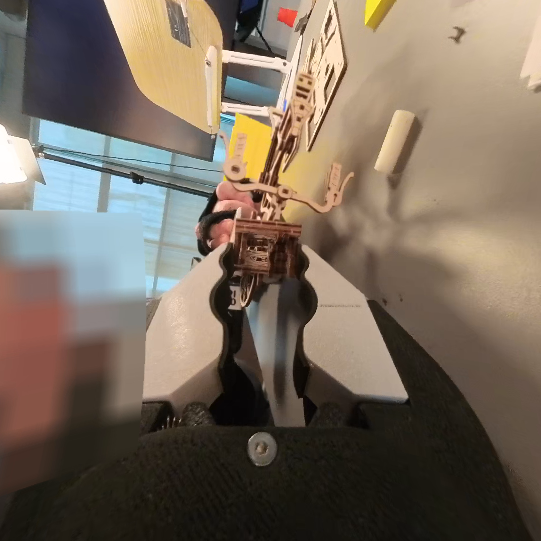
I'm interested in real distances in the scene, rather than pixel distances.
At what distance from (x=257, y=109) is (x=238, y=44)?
3.773 feet

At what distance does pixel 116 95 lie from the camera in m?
1.338

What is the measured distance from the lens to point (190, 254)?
2979 mm

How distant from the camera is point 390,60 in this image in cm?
15.9

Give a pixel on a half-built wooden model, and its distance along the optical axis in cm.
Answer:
(282, 149), 15.5 cm

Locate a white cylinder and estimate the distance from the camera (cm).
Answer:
[395,140], 12.6 cm

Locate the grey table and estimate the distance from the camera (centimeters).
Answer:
(456, 262), 9.0 centimeters

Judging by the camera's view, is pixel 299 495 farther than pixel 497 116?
No

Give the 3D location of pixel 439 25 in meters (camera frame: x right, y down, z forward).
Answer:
(0.077, -0.113, 0.121)

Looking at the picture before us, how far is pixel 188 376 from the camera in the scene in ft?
0.220

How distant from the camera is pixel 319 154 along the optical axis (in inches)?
10.43

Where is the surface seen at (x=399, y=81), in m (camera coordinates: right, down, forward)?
(0.071, -0.105, 0.144)

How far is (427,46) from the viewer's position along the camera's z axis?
12.7cm

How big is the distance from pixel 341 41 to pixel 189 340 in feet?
1.039

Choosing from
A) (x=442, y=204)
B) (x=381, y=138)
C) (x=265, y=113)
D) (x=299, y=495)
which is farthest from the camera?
(x=265, y=113)

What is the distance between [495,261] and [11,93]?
3777 millimetres

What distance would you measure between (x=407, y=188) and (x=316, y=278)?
0.064m

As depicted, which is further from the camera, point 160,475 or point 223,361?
point 223,361

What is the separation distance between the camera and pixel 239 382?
0.270 m

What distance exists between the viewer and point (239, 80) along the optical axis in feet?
7.663
